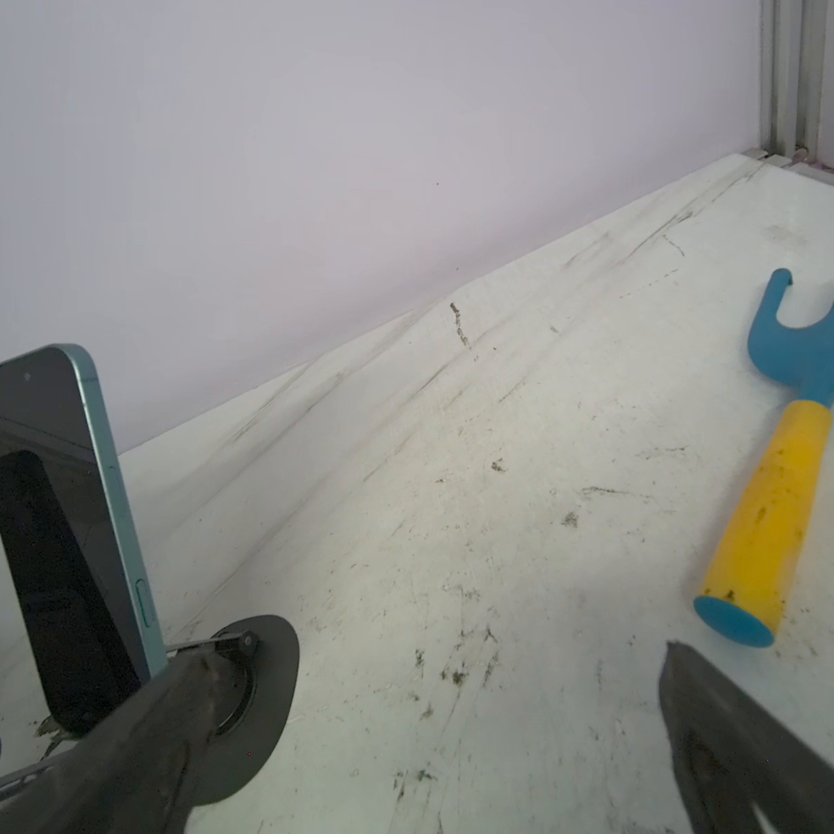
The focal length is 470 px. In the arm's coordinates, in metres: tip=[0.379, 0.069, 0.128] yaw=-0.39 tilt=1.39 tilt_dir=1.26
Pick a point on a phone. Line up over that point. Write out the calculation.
Phone: at (36, 397)
Going straight down, the gripper lands at: (570, 827)
Offset right in the picture ≈ -0.139 m
Offset up in the picture ≈ 0.097 m
Picture right, in the arm's axes = (cos(yaw), sin(yaw)) = (cos(-0.39), sin(-0.39)) = (0.925, -0.380)
Picture up, in the arm's axes = (-sin(yaw), cos(yaw)) = (0.380, 0.925)
Move = offset right × picture right + offset up × picture up = -0.139 × (0.925, -0.380) + 0.097 × (0.380, 0.925) = (-0.092, 0.143) m
New position = tip + move = (0.379, 0.069) + (-0.092, 0.143) = (0.287, 0.212) m
Distance to move = √((-0.092)² + 0.143²) = 0.170 m
Already lined up (within 0.02 m)? 0.170 ≥ 0.02, so no
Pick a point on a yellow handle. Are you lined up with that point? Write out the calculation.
Yellow handle: at (750, 577)
Going straight down, the gripper lands at: (570, 827)
Offset right in the picture ≈ 0.082 m
Offset up in the picture ≈ 0.051 m
Picture right, in the arm's axes = (cos(yaw), sin(yaw)) = (cos(-0.39), sin(-0.39)) = (0.925, -0.380)
Picture up, in the arm's axes = (-sin(yaw), cos(yaw)) = (0.380, 0.925)
Move = offset right × picture right + offset up × picture up = 0.082 × (0.925, -0.380) + 0.051 × (0.380, 0.925) = (0.095, 0.016) m
New position = tip + move = (0.379, 0.069) + (0.095, 0.016) = (0.474, 0.085) m
Distance to move = √(0.095² + 0.016²) = 0.096 m
Lined up (within 0.02 m)? 0.096 ≥ 0.02, so no
